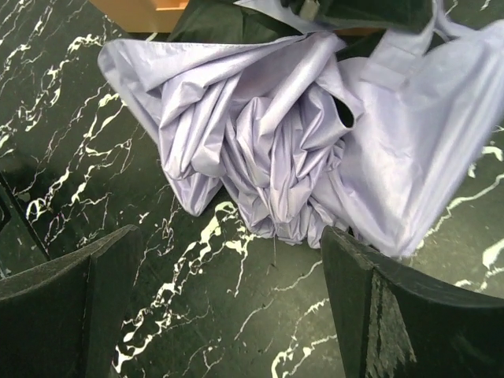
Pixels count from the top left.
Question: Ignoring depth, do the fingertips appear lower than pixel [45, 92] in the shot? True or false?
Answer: True.

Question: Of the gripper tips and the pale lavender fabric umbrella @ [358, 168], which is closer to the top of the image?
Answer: The pale lavender fabric umbrella @ [358, 168].

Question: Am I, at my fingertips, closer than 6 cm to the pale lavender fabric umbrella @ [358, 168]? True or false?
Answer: False.

